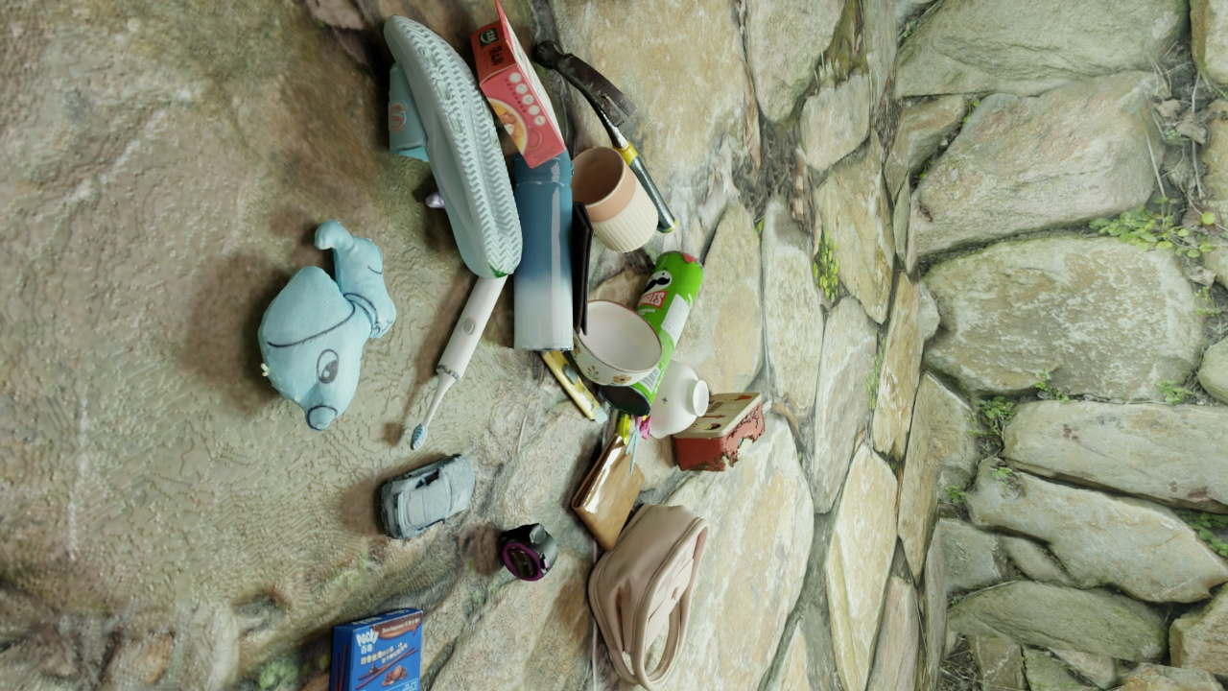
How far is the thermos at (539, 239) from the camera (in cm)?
93.6
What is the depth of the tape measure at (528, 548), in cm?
92.1
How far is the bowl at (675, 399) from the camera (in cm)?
122.3
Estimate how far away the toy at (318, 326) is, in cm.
69.5
